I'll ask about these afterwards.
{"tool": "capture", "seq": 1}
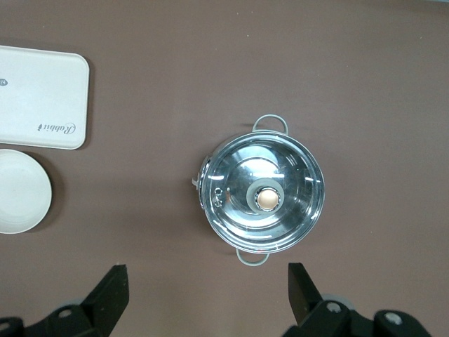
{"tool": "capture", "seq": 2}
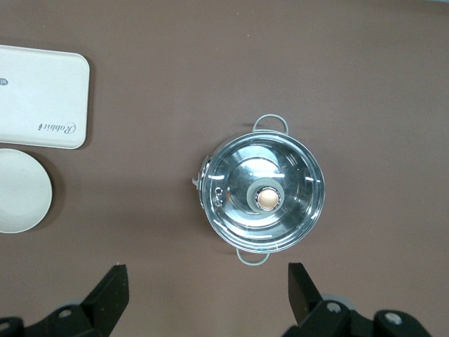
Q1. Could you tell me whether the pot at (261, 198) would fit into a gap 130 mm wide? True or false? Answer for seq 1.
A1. false

